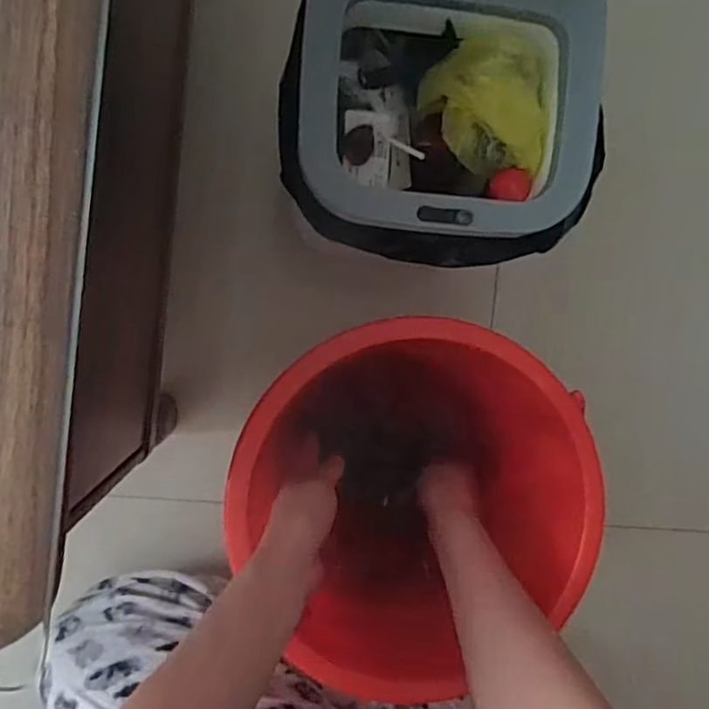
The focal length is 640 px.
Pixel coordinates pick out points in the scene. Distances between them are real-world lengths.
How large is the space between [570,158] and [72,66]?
0.347 metres

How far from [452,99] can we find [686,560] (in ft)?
3.151

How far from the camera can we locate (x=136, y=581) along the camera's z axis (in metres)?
0.640

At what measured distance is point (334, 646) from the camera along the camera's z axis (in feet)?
1.911

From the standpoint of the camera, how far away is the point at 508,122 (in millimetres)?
481

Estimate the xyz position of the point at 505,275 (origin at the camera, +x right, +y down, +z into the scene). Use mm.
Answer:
(340, -177, 1428)

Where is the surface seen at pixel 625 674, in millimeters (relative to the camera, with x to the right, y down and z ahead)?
(511, 603, 1200)

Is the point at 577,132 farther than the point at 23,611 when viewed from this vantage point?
Yes

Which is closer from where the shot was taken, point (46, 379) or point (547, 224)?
point (46, 379)

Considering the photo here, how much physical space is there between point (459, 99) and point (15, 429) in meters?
0.389

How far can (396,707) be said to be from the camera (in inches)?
22.68

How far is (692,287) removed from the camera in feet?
3.660

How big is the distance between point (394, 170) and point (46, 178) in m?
0.332

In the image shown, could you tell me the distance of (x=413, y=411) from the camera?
0.629m

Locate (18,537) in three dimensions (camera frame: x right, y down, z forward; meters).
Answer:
(-0.132, 0.072, 0.251)

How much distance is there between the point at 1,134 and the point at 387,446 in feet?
1.480

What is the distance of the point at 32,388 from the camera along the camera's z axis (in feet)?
0.823

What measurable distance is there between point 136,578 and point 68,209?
0.500 meters

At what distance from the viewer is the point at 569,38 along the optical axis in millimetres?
461

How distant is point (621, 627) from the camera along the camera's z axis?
3.857 ft

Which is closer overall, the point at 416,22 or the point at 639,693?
the point at 416,22

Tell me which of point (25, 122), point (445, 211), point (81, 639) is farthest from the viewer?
point (81, 639)

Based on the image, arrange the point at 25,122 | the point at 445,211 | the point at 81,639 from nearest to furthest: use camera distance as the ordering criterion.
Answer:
1. the point at 25,122
2. the point at 445,211
3. the point at 81,639
